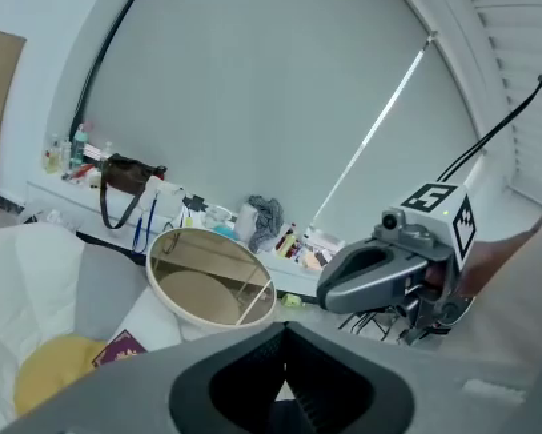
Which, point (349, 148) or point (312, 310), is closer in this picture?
point (349, 148)

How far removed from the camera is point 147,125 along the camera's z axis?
3.410ft

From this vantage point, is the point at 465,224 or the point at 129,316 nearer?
the point at 465,224

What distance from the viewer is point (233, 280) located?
1.212 meters

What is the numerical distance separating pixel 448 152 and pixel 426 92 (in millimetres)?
741

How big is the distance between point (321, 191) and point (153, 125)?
1198mm

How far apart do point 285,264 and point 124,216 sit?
42.94 inches

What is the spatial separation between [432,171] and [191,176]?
2198mm

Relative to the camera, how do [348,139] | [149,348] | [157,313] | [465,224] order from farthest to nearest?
[348,139] → [157,313] → [149,348] → [465,224]

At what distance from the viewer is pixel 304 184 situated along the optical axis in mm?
1418

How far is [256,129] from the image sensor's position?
1182mm

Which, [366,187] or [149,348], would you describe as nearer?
[149,348]

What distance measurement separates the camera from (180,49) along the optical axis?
0.898 metres

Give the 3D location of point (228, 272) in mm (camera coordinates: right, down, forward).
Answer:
(-273, 349, 1240)

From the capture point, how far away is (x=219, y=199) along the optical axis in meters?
1.331

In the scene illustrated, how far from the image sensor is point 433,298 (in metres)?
0.155

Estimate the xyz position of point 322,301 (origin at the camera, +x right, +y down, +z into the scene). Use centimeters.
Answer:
(4.3, 7.1, 15.6)

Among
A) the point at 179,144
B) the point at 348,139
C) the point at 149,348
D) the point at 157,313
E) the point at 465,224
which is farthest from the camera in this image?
the point at 348,139

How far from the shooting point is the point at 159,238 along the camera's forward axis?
845 millimetres

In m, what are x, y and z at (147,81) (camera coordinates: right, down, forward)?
(-0.709, -0.761, 0.934)

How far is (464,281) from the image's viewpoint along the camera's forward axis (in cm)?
16.6

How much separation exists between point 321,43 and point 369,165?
95.5 centimetres

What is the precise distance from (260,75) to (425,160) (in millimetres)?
1667
